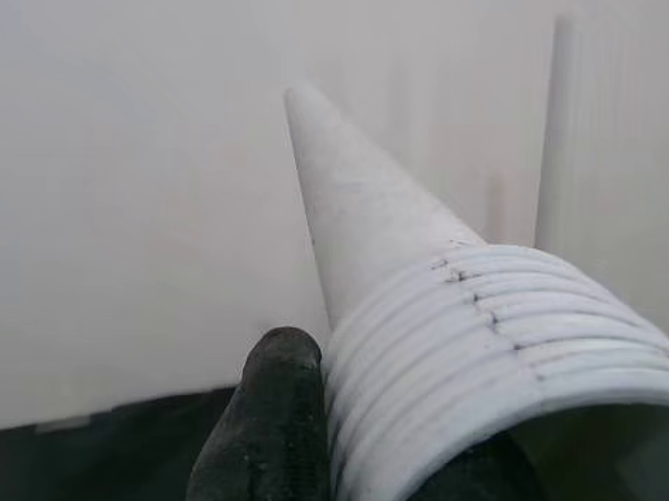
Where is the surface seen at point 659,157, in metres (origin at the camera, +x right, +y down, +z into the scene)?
(0.436, -0.124, 0.801)

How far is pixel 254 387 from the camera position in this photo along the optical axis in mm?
71

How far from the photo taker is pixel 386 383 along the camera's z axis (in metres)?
0.068

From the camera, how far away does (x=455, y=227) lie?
0.108 metres

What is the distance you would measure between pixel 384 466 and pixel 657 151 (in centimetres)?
86.3

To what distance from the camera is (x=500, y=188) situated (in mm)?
717

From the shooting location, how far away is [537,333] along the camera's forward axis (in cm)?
6.5

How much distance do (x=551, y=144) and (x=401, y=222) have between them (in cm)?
65.9

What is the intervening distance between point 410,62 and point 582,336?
60.2 cm

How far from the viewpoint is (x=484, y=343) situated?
0.212 feet

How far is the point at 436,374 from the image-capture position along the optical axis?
0.064 m

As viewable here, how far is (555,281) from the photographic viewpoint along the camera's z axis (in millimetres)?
73

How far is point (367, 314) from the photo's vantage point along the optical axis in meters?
0.079

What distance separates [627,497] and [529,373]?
32 mm

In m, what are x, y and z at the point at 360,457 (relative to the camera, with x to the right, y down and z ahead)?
(0.003, 0.024, 0.065)

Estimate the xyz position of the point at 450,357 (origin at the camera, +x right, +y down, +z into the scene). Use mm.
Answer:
(13, 12, 65)

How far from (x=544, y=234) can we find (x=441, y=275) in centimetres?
70.9
